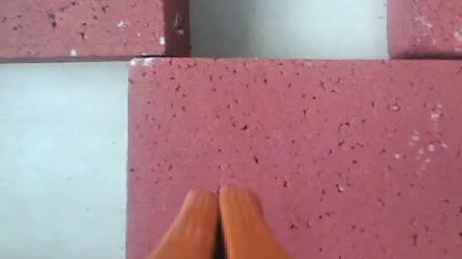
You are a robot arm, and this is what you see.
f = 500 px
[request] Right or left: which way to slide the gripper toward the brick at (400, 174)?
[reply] Relative to my fingers, the brick at (400, 174) is on my right.
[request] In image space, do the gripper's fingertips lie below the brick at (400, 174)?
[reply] Yes.
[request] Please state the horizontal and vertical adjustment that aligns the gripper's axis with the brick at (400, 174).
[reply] Aligning the claw with the brick at (400, 174) in the tool frame takes 7.0 centimeters right and 2.6 centimeters down.
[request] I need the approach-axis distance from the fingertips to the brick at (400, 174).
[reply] Measured along the approach axis, the fingertips are short of the brick at (400, 174) by 7.0 centimeters.
